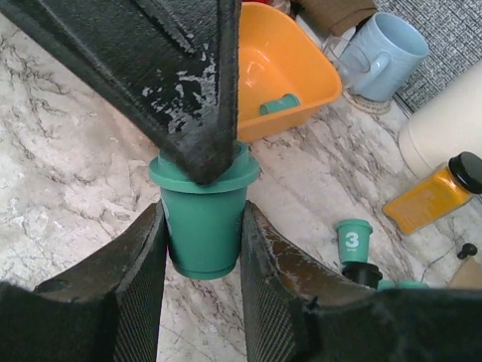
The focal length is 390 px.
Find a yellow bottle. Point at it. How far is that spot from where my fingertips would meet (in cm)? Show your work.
Where the fingertips would meet: pixel (194, 215), depth ≈ 14.9 cm
Yellow bottle: pixel (462, 178), depth ≈ 37.5 cm
Forward = object depth - fingertip depth = 37.5 - 14.9 = 22.6 cm
Right of the fingertips ≈ 25.1 cm
Down from the fingertips ≈ -0.8 cm
Total distance = √(forward² + right² + down²) = √(22.6² + 25.1² + (-0.8)²) = 33.8 cm
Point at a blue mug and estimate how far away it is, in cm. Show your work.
Position in the image: (392, 44)
Opposite edges: (354, 35), (406, 79)
Size in pixels = √((406 - 354)² + (79 - 35)²) = 68 px
Actual size ≈ 9.3 cm
Distance = focal length · actual size / size in pixels = 390 · 9.3 / 68 = 53.3 cm
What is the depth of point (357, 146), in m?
0.51
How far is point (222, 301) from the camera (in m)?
0.07
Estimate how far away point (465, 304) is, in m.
0.03
